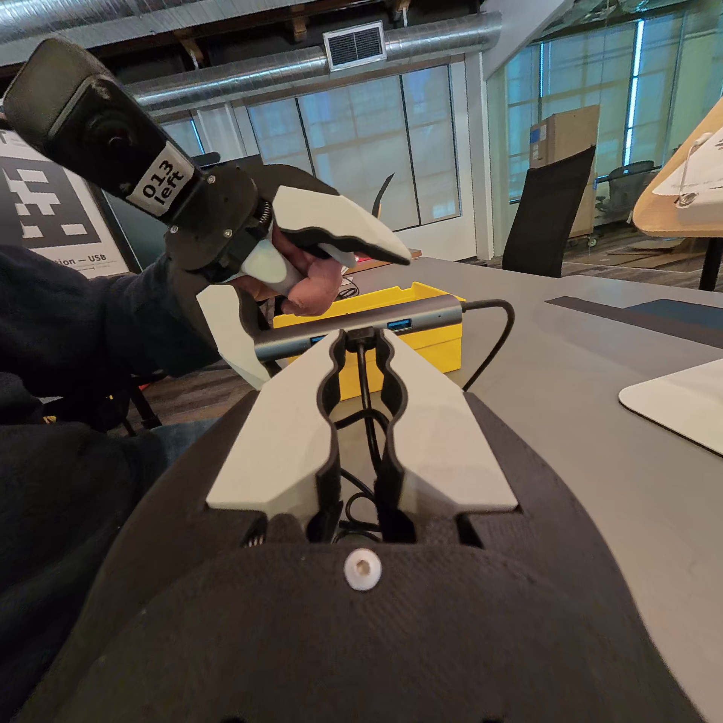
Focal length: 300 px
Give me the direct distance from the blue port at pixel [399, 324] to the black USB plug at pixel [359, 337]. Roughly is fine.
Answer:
about 26 mm
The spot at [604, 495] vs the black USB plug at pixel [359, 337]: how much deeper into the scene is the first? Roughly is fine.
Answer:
about 78 mm
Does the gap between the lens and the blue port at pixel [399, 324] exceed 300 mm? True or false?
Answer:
false
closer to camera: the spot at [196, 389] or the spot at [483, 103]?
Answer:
the spot at [196, 389]
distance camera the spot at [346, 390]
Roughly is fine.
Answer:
about 427 mm
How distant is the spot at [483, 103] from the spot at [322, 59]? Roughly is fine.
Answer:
about 2239 mm
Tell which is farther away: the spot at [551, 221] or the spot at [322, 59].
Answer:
the spot at [322, 59]
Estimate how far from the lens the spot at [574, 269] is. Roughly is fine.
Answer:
about 3389 mm
